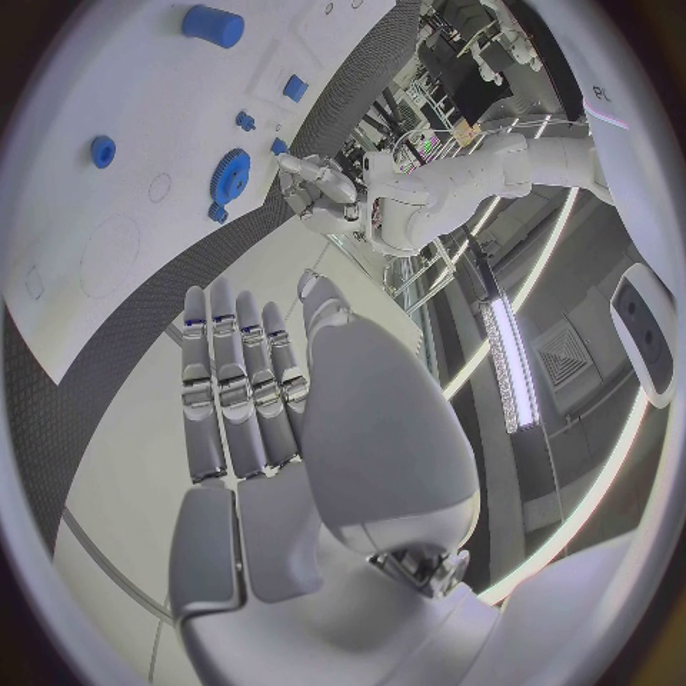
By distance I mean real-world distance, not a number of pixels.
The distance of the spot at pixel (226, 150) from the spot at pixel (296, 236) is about 121.9 cm.
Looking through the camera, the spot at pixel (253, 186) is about 27.5 cm away.
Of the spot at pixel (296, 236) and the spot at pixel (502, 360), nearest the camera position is the spot at pixel (502, 360).
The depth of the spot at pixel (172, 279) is 21.7 cm.
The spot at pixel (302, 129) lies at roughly 27.1 cm from the camera.
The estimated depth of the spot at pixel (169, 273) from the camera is 20.2 cm.
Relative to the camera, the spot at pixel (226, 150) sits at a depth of 15.7 cm.
